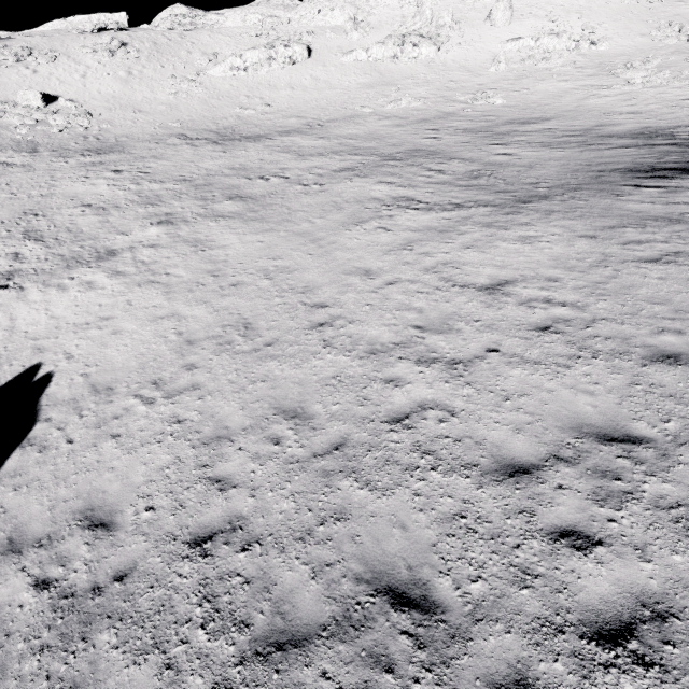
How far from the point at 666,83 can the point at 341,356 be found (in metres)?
42.0

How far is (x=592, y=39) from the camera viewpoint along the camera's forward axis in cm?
3681

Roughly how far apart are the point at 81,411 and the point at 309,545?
7.52m

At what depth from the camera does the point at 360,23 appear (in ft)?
147

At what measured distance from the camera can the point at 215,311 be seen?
11.7 m

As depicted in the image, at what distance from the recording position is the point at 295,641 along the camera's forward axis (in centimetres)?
460

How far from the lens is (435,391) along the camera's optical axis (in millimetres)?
7449

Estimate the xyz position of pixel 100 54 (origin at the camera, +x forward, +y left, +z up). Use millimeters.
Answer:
(39938, 28268, 33635)

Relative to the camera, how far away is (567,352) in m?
7.41

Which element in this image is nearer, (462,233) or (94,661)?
(94,661)

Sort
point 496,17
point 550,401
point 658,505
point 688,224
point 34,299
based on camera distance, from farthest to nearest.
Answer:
1. point 496,17
2. point 34,299
3. point 688,224
4. point 550,401
5. point 658,505

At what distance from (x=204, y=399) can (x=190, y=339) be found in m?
2.93

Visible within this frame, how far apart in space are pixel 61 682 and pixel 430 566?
5.41m

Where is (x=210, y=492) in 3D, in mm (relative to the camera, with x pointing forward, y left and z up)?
(6742, 2623, -2897)

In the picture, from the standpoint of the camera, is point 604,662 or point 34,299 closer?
point 604,662

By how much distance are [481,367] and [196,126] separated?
124 feet

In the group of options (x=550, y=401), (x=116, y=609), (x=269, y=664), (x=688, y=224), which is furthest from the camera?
(x=688, y=224)

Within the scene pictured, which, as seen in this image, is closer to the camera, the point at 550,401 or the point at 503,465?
the point at 503,465

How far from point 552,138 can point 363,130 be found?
48.4 feet

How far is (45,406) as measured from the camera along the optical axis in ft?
31.3

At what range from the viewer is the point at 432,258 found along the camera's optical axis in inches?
457

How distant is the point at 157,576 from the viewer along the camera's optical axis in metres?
5.70

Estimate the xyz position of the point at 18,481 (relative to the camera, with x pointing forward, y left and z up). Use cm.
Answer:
(774, 732, -308)
